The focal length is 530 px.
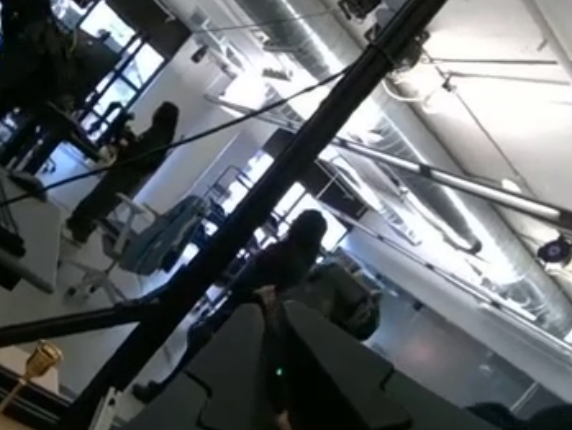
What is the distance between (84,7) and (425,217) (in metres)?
3.794

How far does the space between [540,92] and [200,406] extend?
4041 millimetres

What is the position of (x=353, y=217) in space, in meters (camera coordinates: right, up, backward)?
(0.654, -0.029, -5.506)

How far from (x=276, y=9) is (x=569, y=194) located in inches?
106.70

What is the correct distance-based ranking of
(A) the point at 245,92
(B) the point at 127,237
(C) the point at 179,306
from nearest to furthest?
(C) the point at 179,306 → (B) the point at 127,237 → (A) the point at 245,92

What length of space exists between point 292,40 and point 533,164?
216.2 centimetres

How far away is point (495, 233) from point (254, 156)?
97.13 inches

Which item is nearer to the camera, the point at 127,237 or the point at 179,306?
the point at 179,306

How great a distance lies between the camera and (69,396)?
0.748 metres

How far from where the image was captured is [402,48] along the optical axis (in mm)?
726

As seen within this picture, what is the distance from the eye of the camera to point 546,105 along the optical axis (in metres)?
3.710

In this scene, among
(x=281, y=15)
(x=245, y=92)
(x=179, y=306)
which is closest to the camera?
(x=179, y=306)

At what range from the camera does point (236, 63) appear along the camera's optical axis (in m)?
5.106

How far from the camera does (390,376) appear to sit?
7.4cm

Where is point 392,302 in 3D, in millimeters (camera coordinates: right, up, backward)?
(1036, -878, -5446)

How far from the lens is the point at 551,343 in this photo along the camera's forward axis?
18.155 ft

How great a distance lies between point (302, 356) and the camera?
0.287 feet

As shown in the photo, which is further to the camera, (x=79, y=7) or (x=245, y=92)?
(x=245, y=92)

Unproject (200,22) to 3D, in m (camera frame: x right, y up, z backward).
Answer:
(-0.807, 1.795, -4.930)

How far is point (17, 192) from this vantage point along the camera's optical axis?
1.173m

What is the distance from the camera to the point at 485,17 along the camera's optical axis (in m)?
3.431

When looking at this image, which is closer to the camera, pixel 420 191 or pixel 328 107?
pixel 328 107

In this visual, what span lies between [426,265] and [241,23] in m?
2.973
